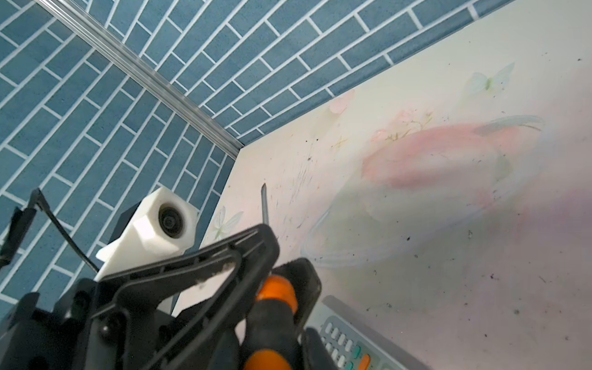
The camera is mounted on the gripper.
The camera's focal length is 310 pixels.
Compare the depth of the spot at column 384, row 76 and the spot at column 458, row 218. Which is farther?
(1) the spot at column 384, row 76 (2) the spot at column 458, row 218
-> (1)
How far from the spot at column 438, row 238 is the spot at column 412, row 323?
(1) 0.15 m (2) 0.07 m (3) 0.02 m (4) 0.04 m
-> (2)
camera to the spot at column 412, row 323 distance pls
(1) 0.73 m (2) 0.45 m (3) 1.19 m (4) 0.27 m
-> (4)
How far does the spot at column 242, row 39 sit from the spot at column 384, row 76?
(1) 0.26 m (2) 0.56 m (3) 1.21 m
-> (1)
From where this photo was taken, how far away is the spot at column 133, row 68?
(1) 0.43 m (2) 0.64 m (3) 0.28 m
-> (2)
